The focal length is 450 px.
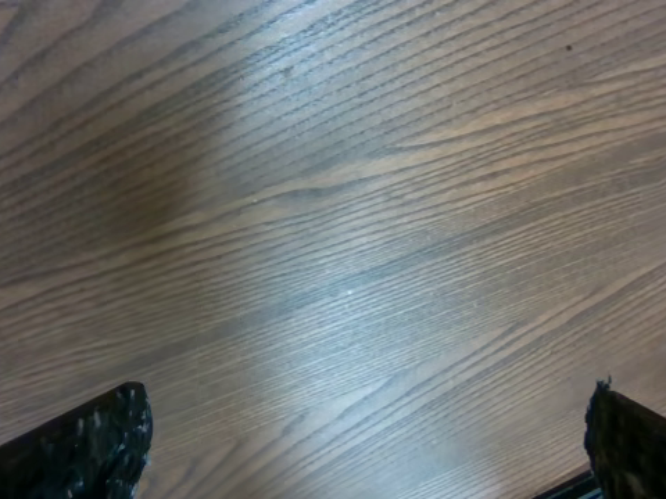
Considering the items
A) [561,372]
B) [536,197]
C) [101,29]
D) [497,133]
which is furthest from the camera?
[561,372]

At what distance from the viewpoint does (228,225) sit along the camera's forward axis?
0.276 metres

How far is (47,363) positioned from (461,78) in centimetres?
30.4

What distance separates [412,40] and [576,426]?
36.7cm

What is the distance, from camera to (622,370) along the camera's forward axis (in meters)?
0.385

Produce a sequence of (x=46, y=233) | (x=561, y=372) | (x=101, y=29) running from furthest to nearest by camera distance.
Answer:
(x=561, y=372), (x=46, y=233), (x=101, y=29)

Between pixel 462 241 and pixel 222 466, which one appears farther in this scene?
pixel 222 466

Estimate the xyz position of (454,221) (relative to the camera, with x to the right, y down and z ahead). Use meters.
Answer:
(0.083, -0.019, 0.302)

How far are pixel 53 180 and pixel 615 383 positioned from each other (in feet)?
1.503

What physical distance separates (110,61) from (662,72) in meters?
0.348

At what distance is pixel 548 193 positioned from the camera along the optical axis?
1.014ft

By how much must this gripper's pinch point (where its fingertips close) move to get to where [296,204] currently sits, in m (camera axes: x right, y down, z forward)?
(-0.030, -0.061, 0.184)

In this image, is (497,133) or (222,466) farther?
(222,466)

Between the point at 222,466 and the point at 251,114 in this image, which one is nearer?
the point at 251,114

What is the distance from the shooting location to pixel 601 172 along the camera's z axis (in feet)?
1.021

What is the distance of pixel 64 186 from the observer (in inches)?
9.96

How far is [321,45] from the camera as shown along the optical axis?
25.1 centimetres

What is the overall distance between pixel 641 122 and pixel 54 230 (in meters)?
0.385

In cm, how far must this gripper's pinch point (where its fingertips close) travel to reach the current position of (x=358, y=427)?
27.4

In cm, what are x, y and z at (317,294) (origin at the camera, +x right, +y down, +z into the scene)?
(-1.0, 3.0, 30.2)

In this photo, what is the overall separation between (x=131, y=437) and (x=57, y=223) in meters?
0.206

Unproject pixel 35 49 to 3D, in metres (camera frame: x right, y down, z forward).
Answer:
(-0.143, -0.097, 0.230)

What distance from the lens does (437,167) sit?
0.943 feet

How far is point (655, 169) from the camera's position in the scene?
1.046ft

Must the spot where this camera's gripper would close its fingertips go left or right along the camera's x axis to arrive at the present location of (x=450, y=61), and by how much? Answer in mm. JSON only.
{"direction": "right", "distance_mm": 63}

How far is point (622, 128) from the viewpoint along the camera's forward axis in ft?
0.990

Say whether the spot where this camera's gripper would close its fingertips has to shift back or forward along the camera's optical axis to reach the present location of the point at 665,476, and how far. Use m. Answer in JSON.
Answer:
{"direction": "back", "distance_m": 0.028}
